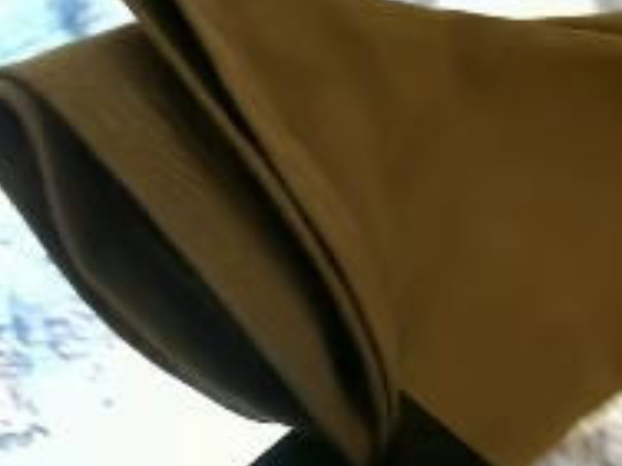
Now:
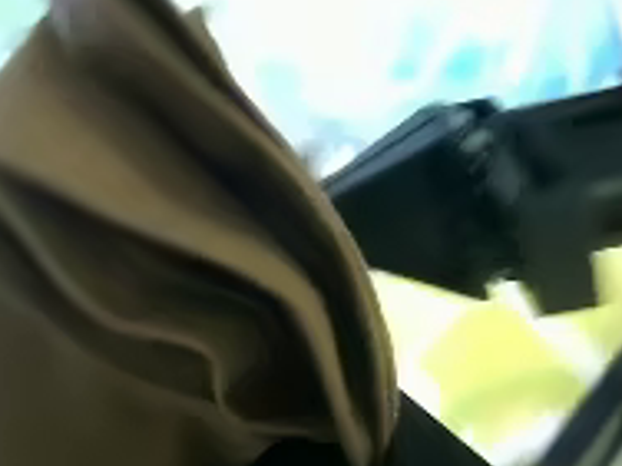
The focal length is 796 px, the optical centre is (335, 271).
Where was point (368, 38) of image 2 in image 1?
out of view
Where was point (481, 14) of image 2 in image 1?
out of view
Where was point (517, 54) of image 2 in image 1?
out of view
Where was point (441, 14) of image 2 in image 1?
out of view
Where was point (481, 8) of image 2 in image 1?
out of view
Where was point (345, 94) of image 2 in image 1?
out of view
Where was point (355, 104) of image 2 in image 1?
out of view
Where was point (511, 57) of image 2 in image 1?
out of view
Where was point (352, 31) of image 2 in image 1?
out of view
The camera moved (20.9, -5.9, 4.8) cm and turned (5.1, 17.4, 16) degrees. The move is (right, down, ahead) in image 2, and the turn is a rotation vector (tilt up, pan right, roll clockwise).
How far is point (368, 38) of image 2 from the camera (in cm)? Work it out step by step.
In image 1: out of view, so can't triangulate
Estimated depth ≈ 52.3 cm
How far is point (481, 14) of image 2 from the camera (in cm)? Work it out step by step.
In image 1: out of view, so can't triangulate
Estimated depth ≈ 62.2 cm
